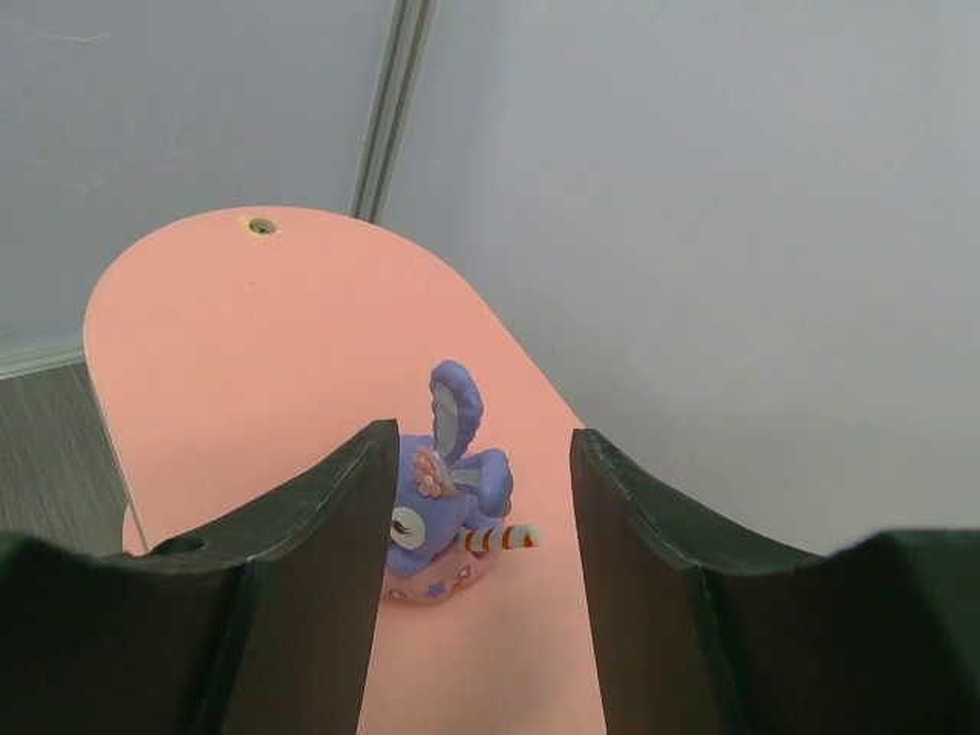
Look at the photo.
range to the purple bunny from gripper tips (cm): 2
